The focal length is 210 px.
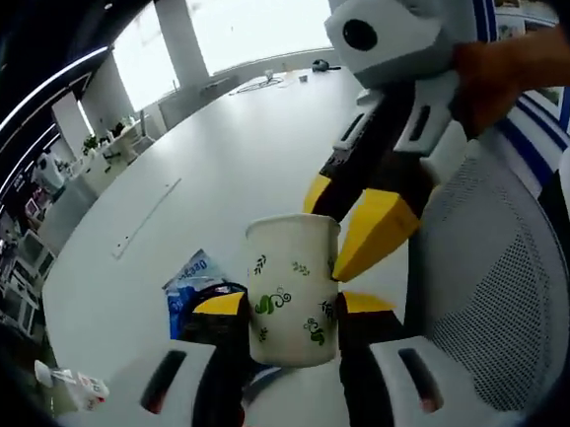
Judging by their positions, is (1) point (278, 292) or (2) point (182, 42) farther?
(2) point (182, 42)

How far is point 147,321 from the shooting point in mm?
253

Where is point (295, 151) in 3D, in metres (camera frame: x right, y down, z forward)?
(0.024, -0.150, 0.486)

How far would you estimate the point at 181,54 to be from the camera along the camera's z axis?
2.084 m

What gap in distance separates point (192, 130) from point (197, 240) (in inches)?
29.55

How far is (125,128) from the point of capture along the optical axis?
8.273 ft

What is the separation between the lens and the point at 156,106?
2.945 m

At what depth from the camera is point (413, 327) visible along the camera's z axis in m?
0.180

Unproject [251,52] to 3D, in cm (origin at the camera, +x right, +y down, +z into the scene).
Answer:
(-42.7, -194.2, 195.3)

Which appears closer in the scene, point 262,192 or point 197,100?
point 262,192

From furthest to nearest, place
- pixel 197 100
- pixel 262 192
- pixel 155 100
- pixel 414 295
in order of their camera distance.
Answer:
pixel 155 100
pixel 197 100
pixel 262 192
pixel 414 295

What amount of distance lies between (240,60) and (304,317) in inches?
112.45

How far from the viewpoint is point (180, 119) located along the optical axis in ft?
6.375

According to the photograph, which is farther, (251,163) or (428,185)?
(251,163)

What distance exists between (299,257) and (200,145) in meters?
0.724

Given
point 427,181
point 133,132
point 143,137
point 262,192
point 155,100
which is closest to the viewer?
point 427,181

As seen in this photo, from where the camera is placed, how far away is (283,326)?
8.9 centimetres

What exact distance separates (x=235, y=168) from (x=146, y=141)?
2.709m

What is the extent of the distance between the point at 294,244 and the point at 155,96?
430.1cm

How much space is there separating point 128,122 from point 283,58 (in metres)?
2.845

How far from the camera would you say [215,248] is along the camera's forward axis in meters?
0.334

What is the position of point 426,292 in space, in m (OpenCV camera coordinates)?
(0.170, 0.099, 0.197)

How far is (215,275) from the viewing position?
0.277 m
